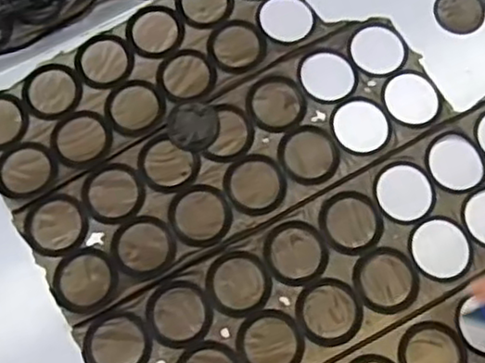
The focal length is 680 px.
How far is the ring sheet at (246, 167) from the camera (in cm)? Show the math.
Edge pixels: (0, 178), (484, 178)
Actual size: about 27.3 cm
Size in pixels = 484 - 0 = 484 px
Distance from the camera = focal length * actual size / size in pixels = 680 * 27.3 / 484 = 38.4 cm
